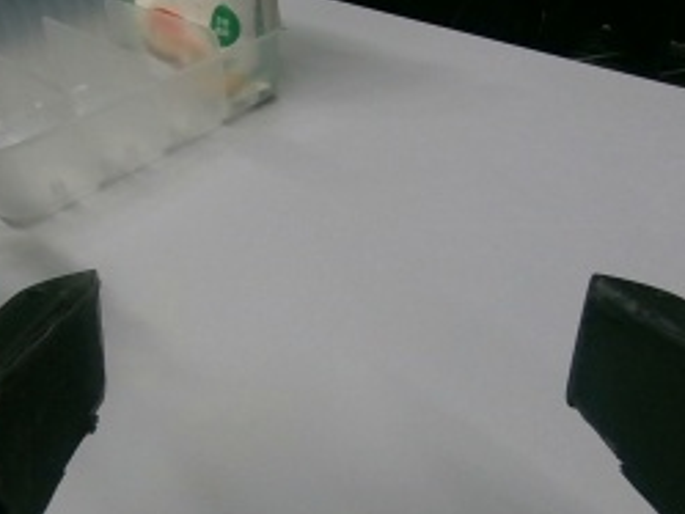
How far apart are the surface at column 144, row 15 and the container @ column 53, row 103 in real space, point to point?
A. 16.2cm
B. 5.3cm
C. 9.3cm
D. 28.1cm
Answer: C
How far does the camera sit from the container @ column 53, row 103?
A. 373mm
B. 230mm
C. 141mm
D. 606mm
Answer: A
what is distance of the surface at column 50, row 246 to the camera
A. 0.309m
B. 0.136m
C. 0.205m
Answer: A
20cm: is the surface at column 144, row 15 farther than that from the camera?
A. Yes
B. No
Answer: A
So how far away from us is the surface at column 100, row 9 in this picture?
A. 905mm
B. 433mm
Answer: B
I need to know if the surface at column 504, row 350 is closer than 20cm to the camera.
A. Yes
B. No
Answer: B
